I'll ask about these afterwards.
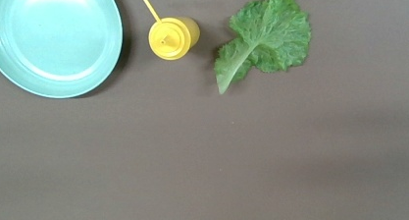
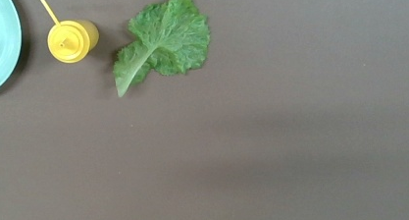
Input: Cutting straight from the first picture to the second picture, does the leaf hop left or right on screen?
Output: Left
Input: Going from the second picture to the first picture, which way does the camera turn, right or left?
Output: Left
